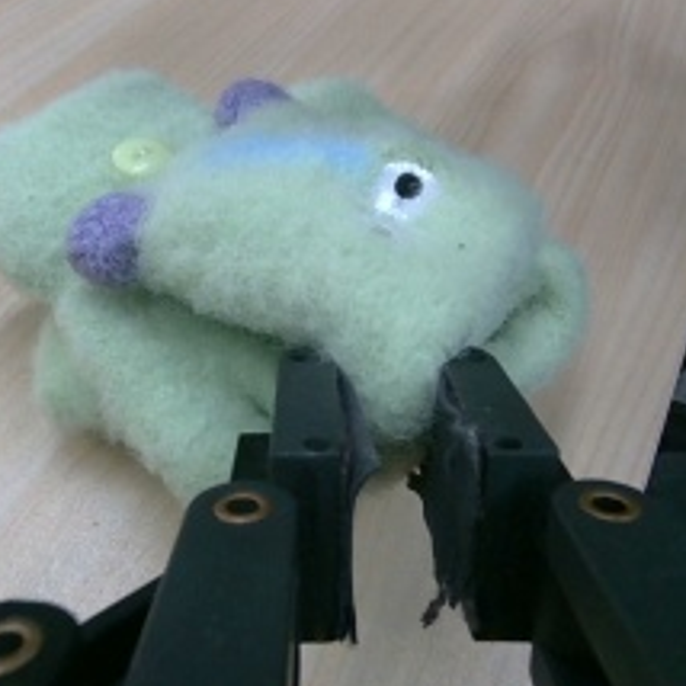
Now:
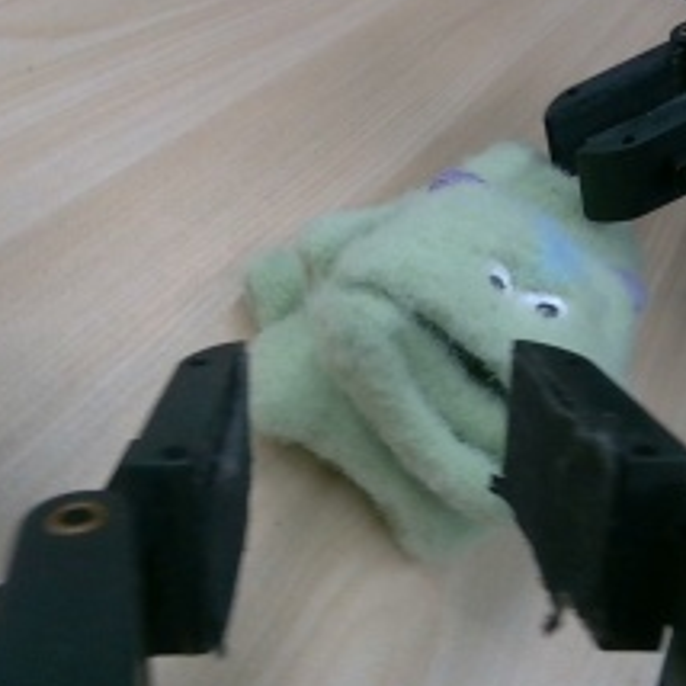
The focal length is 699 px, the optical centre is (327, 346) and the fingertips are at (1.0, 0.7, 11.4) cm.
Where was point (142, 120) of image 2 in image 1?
out of view
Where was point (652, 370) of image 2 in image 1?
[587, 257]
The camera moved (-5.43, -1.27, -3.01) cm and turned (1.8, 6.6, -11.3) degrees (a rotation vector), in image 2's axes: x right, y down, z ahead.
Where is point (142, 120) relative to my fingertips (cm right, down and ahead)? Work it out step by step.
In image 1: out of view, so can't triangulate
Depth ≈ 21.1 cm
Right of the camera = (x - centre x) * depth / focal length = (142 - 327) * 21.1 / 699 = -5.6 cm
Down from the camera = (y - centre y) * depth / focal length = (120 - 346) * 21.1 / 699 = -6.8 cm
From the fingertips = (right, down, depth) - fingertips = (-5.6, -6.8, 21.1) - (1.0, 0.7, 11.4) = (-6.6, -7.5, 9.7) cm
Between the fingers? no
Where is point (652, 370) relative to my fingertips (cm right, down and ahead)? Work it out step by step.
In image 1: (587, 257)
Lens distortion: small
Without the rotation = (587, 257) rotated by (-1.8, -6.6, 11.3) degrees = (508, 325)
Disparity in x = 508 - 652 = -144 px
Pixels from centre = 508 - 327 = 181 px
Depth = (focal length * move right - pixels from centre * move ahead) / disparity = (699 * (-5.43) - 181 * (-3.01)) / (-144) = (-3795.57 - (-544.81)) / (-144) = -3250.76 / (-144) = 22.6 cm
Right of the camera = (x - centre x) * depth / focal length = (652 - 327) * 22.6 / 699 = 10.5 cm
Down from the camera = (y - centre y) * depth / focal length = (370 - 346) * 22.6 / 699 = 0.8 cm
From the fingertips = (right, down, depth) - fingertips = (10.5, 0.8, 22.6) - (1.0, 0.7, 11.4) = (9.5, 0.1, 11.2) cm
Between the fingers? no
